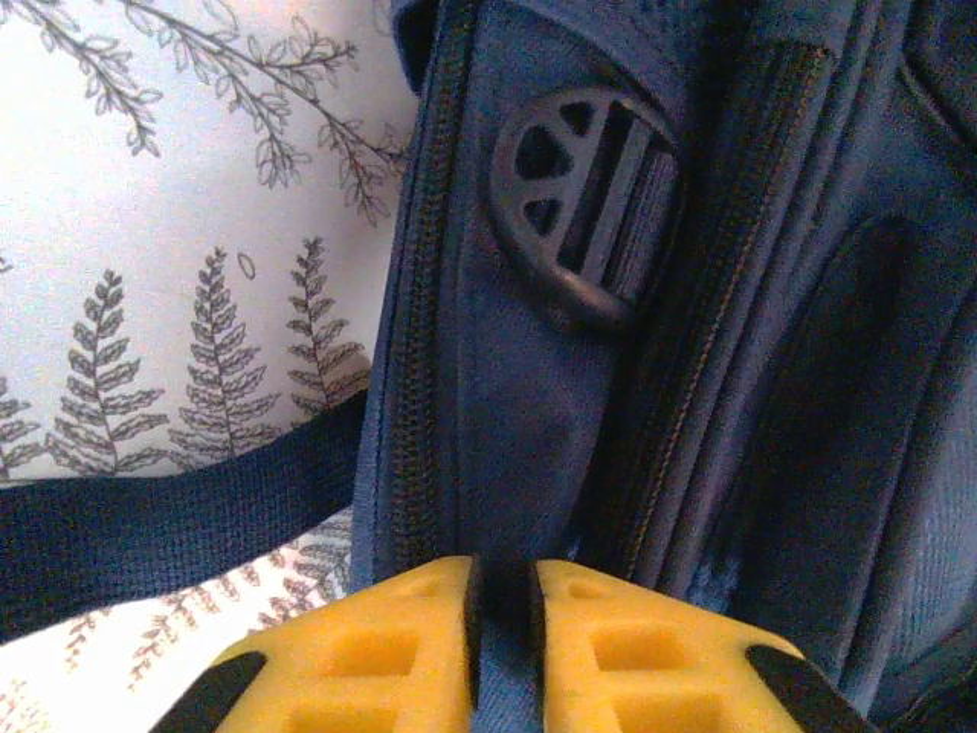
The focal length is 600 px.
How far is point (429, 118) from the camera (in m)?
0.089
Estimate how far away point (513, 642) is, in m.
0.094
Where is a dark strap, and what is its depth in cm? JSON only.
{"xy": [86, 542], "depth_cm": 9.8}
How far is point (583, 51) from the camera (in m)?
0.089
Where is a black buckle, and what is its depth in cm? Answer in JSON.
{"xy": [585, 164], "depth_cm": 9.0}
